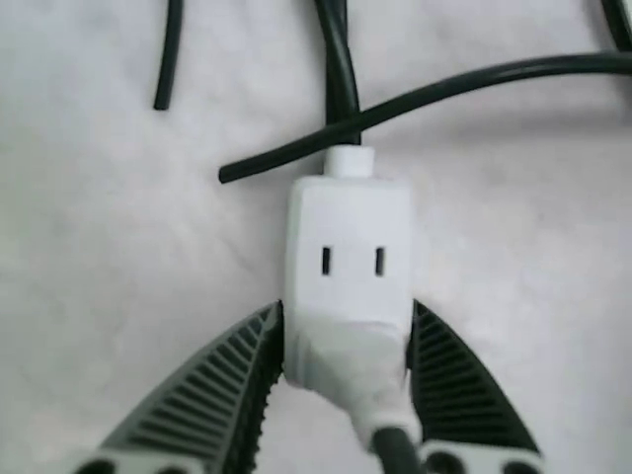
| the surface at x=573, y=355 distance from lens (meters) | 0.133 |
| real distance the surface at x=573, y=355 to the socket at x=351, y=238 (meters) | 0.082 |
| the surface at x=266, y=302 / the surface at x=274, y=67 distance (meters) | 0.066 |
